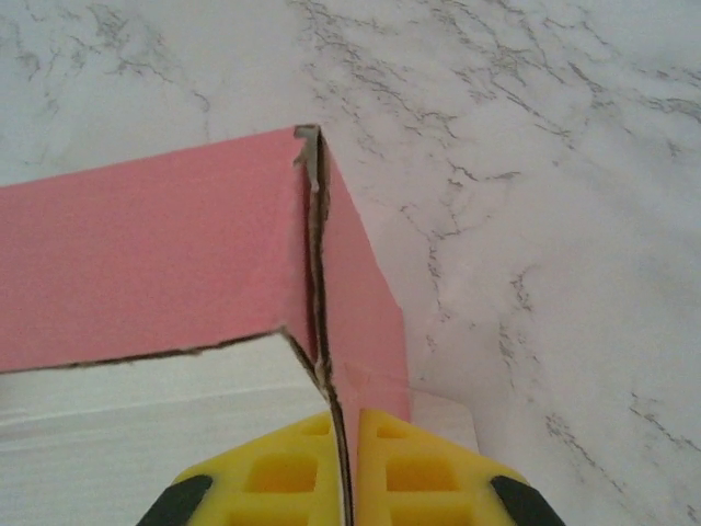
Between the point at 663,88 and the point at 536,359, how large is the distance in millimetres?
130

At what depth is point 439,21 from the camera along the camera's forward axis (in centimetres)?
21.6

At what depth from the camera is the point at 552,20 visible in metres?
0.203

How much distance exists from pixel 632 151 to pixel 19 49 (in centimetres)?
35.5

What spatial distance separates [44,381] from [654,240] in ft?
0.869

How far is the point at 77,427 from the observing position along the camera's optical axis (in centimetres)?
18.5

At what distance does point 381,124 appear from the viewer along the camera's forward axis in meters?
0.203

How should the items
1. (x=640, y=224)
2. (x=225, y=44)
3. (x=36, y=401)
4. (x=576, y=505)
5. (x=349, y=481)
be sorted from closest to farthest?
(x=349, y=481)
(x=576, y=505)
(x=640, y=224)
(x=36, y=401)
(x=225, y=44)

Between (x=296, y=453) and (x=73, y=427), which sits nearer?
(x=296, y=453)

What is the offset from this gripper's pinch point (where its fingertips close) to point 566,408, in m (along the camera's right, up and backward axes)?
(0.076, -0.014, -0.058)

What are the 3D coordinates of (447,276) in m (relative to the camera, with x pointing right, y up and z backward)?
(0.039, -0.004, -0.174)

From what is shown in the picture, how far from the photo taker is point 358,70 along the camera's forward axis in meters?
0.216

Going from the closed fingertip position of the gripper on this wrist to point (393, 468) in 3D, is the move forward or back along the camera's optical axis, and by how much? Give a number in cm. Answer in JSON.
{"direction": "back", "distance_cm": 2.3}

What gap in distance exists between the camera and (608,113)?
0.183m

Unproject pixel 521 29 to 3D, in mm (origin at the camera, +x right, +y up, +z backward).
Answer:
(82, 114, -205)

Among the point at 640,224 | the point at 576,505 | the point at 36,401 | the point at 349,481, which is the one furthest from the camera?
the point at 36,401

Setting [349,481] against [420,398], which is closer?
[349,481]

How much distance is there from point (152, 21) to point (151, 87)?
2.01 inches

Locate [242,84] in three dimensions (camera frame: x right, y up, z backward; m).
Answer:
(-0.057, 0.096, -0.228)

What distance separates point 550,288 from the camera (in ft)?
0.541

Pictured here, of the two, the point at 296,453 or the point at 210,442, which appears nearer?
the point at 296,453

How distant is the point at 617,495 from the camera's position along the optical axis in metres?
0.140

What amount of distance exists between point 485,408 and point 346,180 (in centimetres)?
11.2

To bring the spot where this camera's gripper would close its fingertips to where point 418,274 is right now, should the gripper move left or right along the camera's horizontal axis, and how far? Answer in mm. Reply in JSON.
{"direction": "right", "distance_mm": 27}

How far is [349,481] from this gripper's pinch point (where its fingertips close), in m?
0.028

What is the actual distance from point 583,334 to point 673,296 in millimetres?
35

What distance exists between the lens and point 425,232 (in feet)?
0.597
